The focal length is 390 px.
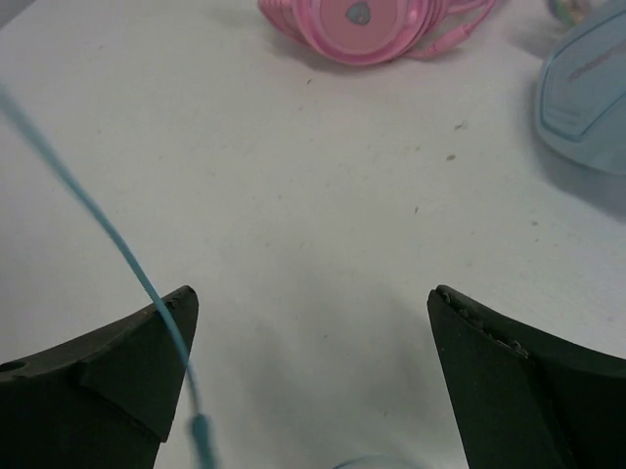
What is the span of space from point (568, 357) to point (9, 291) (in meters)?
0.393

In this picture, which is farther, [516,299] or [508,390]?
[516,299]

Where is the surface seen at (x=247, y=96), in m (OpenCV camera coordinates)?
(-0.062, -0.125, 0.339)

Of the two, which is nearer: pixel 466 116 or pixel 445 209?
pixel 445 209

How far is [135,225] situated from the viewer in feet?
1.028

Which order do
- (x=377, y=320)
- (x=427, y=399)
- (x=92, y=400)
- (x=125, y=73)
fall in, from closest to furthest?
1. (x=92, y=400)
2. (x=427, y=399)
3. (x=377, y=320)
4. (x=125, y=73)

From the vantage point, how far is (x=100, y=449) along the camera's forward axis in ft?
0.271

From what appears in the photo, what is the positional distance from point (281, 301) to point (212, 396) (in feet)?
0.241

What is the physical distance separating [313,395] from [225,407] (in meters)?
0.057

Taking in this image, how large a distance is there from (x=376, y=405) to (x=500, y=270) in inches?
4.31

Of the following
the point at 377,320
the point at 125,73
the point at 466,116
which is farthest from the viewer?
the point at 125,73

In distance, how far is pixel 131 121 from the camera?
1.192ft

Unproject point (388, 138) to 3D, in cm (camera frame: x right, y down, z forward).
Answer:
(5.3, -7.4, 28.7)

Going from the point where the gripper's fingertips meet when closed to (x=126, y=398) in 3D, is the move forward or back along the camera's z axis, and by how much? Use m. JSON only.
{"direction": "back", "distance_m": 0.055}

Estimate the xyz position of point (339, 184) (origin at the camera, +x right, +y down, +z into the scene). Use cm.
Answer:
(1.6, -3.9, 28.2)

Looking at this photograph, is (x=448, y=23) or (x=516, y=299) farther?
(x=448, y=23)

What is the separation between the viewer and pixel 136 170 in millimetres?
337

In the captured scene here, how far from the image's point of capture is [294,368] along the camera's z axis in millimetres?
238

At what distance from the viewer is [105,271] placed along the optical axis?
0.303 m

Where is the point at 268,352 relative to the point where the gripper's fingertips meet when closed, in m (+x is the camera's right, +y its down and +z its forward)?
(-0.030, 0.051, 0.098)

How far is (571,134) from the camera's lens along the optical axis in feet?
0.689

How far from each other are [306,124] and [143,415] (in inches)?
9.96

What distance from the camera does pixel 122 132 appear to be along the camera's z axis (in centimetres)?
36.1

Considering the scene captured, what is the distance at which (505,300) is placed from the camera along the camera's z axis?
0.225 metres

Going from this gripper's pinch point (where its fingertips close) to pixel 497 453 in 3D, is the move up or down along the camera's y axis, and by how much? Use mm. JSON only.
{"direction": "down", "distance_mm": 31}

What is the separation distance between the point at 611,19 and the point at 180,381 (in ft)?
0.845

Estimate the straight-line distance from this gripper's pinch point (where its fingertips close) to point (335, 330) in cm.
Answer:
10.0
